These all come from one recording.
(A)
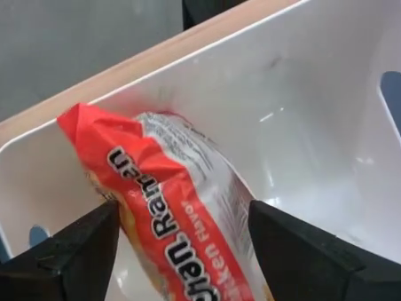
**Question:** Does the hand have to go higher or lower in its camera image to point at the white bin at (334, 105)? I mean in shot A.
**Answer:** up

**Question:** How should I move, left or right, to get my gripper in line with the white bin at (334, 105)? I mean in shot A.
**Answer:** right

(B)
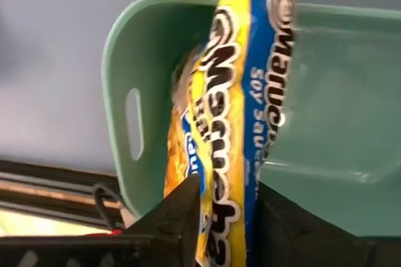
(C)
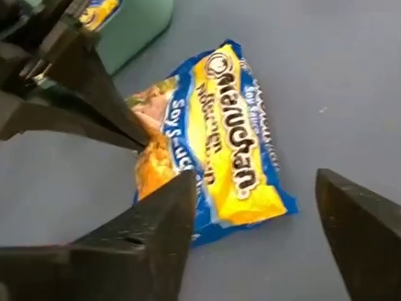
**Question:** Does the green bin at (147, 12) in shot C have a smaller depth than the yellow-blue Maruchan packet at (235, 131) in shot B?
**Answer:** No.

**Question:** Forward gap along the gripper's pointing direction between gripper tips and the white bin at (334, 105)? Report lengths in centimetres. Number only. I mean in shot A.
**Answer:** 9.0

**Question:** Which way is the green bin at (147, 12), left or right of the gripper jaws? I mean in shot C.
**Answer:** left

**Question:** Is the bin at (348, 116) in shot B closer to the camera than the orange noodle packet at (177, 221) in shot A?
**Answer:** No.

